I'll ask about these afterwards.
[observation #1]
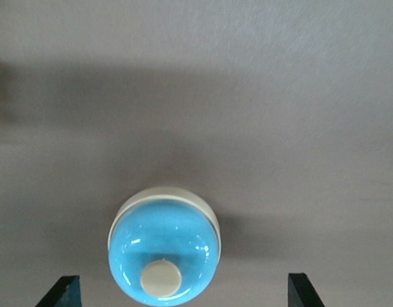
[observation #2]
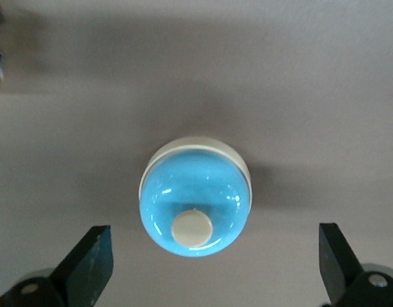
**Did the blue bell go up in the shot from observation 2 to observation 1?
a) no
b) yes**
a

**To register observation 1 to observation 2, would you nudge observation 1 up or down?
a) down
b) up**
b

